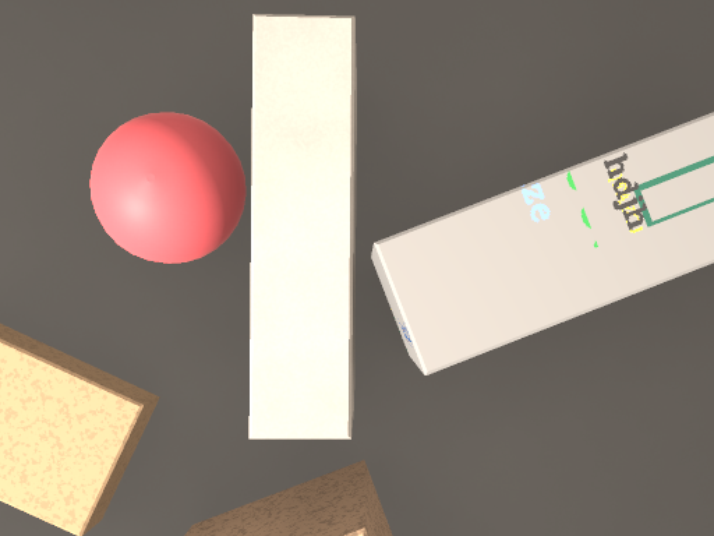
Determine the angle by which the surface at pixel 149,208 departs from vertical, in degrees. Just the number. 67
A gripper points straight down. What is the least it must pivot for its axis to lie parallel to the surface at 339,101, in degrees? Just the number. 90
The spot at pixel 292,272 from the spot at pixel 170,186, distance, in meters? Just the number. 0.047
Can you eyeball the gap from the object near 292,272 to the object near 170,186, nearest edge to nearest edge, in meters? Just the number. 0.008
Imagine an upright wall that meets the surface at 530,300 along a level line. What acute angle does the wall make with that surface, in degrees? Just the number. 90
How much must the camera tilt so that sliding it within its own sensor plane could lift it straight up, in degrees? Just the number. 88
